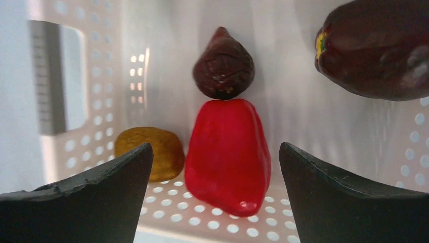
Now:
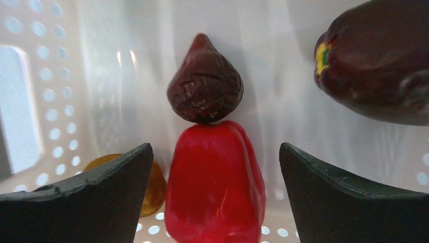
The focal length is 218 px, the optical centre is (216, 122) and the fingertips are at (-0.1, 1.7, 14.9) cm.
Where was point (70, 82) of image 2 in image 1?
[111, 64]
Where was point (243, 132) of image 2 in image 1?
[253, 107]
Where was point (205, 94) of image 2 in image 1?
[224, 70]
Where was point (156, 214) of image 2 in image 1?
[175, 181]
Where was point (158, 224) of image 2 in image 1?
[177, 188]
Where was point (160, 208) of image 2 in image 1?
[179, 174]
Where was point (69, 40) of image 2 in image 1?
[114, 30]
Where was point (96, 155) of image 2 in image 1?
[125, 128]
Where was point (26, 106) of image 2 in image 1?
[81, 78]
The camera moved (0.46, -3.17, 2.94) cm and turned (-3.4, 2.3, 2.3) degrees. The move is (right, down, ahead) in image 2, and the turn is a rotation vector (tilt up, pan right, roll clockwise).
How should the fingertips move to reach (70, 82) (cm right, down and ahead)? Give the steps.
In image 1: (111, 64)
Lens distortion: small
Corrected for the turn = (111, 64) rotated by (3.4, -2.3, -2.3) degrees = (95, 53)
Shift in y = 53 − 82 = -29 px
Pixels from centre = 53 − 122 = -69 px
Depth = (focal length × move down − pixels from centre × move ahead) / shift = (218 × (-3.17) − (-69) × 2.94) / (-29) = (-691.06 − (-202.86)) / (-29) = -488.2 / (-29) = 16.8 cm
Right of the camera = (x − centre x) × depth / focal length = (70 − 216) × 16.8 / 218 = -11.3 cm
Down from the camera = (y − centre y) × depth / focal length = (82 − 122) × 16.8 / 218 = -3.1 cm
From the fingertips = (right, down, depth) − fingertips = (-11.3, -3.1, 16.8) − (-0.1, 1.7, 14.9) = (-11.2, -4.8, 1.9) cm
Is that point where the fingertips would close? no
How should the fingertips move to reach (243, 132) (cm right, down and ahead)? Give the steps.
In image 1: (253, 107)
Lens distortion: small
Corrected for the turn = (253, 107) rotated by (3.4, -2.3, -2.3) degrees = (243, 93)
Shift in y = 93 − 132 = -39 px
Pixels from centre = 93 − 122 = -29 px
Depth = (focal length × move down − pixels from centre × move ahead) / shift = (218 × (-3.17) − (-29) × 2.94) / (-39) = (-691.06 − (-85.26)) / (-39) = -605.8 / (-39) = 15.5 cm
Right of the camera = (x − centre x) × depth / focal length = (243 − 216) × 15.5 / 218 = 1.9 cm
Down from the camera = (y − centre y) × depth / focal length = (132 − 122) × 15.5 / 218 = 0.7 cm
From the fingertips = (right, down, depth) − fingertips = (1.9, 0.7, 15.5) − (-0.1, 1.7, 14.9) = (2.0, -1.0, 0.6) cm
Is that point where the fingertips would close? maybe
